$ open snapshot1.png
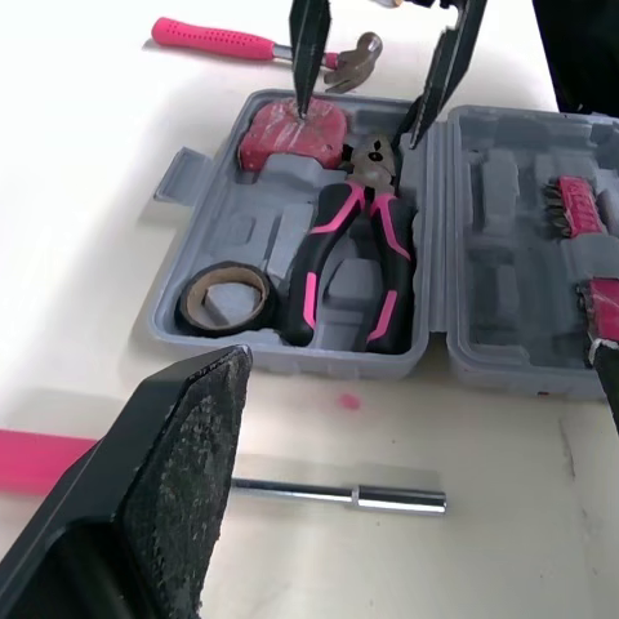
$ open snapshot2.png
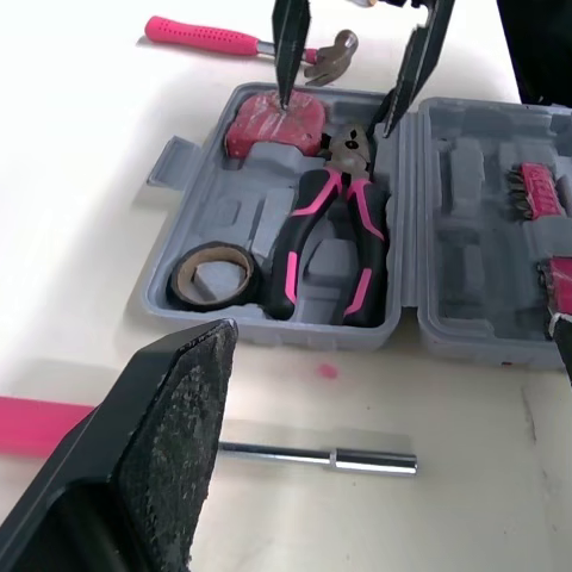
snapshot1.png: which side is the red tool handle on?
left
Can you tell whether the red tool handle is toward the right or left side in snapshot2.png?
left
